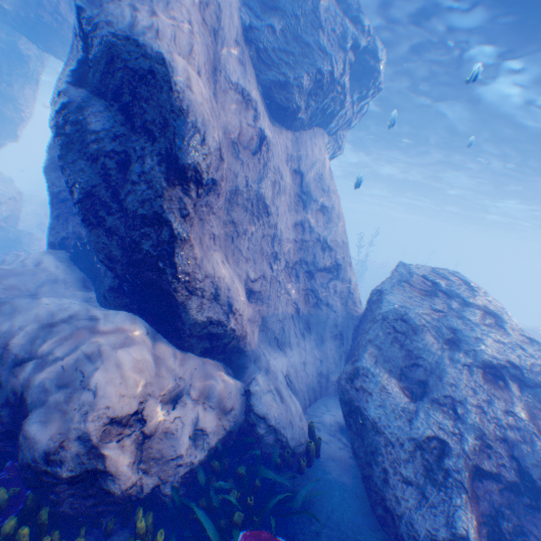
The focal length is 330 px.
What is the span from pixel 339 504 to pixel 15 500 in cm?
472

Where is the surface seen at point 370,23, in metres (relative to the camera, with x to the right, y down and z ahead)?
(3.40, -8.31, 11.47)

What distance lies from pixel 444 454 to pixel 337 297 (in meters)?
5.24

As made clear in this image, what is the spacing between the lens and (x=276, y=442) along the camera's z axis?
588cm

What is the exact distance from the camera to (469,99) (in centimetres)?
1418

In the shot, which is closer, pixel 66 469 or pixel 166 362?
pixel 66 469

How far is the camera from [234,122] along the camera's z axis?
7262 millimetres

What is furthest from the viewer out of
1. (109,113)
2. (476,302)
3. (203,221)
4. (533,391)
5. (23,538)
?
(476,302)

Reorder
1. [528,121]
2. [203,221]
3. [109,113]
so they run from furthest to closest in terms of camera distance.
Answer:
[528,121], [203,221], [109,113]

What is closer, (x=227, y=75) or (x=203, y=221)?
(x=203, y=221)

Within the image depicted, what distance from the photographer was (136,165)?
4.97m

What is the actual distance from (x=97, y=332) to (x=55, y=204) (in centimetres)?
563

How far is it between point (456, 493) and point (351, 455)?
2055 millimetres

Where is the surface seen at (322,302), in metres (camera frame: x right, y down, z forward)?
(1.56, 0.97, 9.68)

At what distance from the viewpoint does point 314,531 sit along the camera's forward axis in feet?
15.9

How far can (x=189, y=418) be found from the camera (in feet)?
17.7

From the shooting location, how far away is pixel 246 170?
297 inches

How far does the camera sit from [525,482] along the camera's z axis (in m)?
5.48

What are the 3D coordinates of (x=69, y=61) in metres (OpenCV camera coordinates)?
(-3.51, -3.62, 6.05)

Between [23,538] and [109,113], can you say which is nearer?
[23,538]

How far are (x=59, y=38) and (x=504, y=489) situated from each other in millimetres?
19874

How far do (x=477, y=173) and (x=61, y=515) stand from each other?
2775 centimetres

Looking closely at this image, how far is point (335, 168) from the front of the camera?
35.8m
